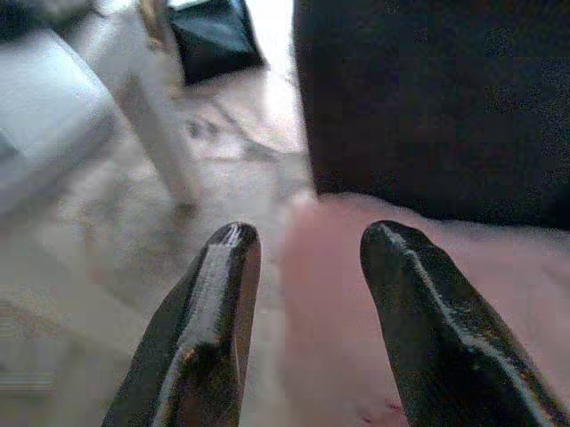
So which is further, the point at x=104, y=220 or the point at x=382, y=309?
point at x=104, y=220
So which is further, the point at x=487, y=312 or the point at x=365, y=31?
point at x=365, y=31
So which is further, the point at x=420, y=288 or the point at x=355, y=98?
point at x=355, y=98
